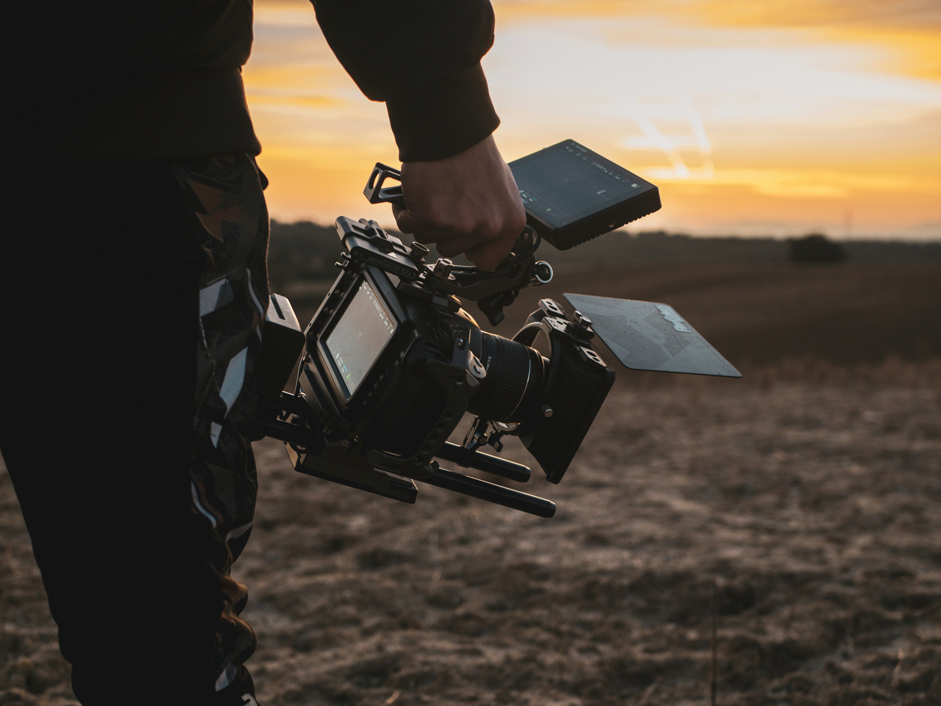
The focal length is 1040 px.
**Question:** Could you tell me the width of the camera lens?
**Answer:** 3.1 in, roughly.

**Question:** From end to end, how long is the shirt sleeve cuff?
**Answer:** Roughly 3.2 in.

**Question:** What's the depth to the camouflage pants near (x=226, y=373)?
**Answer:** 31.0 in, roughly.

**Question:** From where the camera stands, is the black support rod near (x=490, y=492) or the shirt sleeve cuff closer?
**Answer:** The shirt sleeve cuff.

